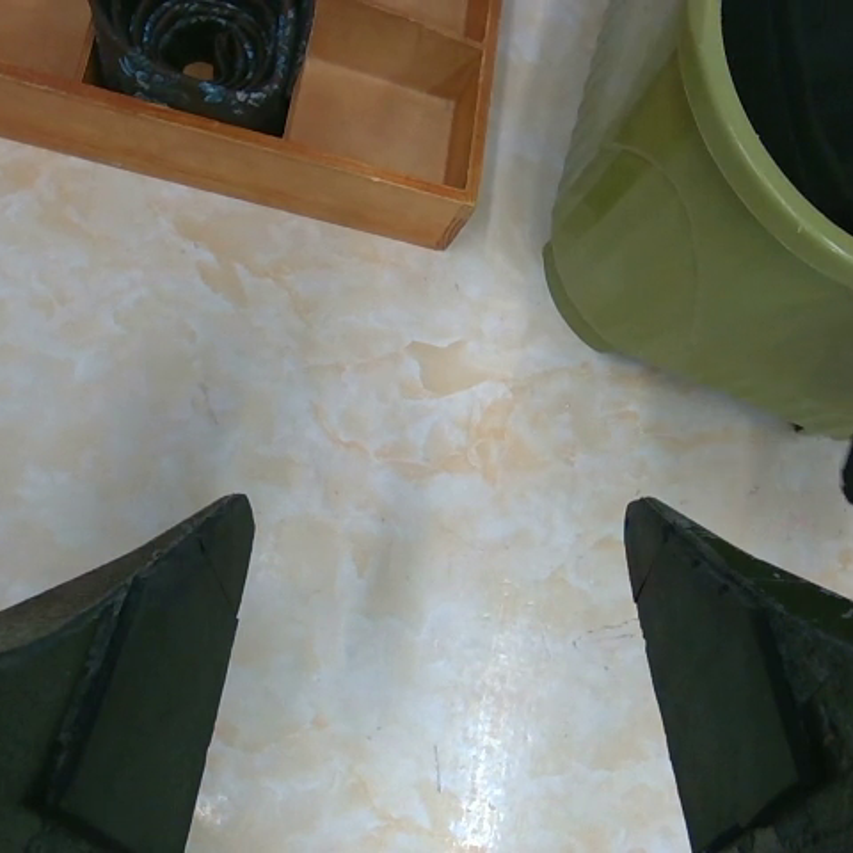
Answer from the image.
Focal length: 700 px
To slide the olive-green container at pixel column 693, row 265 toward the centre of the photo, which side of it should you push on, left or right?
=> right
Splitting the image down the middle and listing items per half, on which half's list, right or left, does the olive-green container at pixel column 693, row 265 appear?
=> right
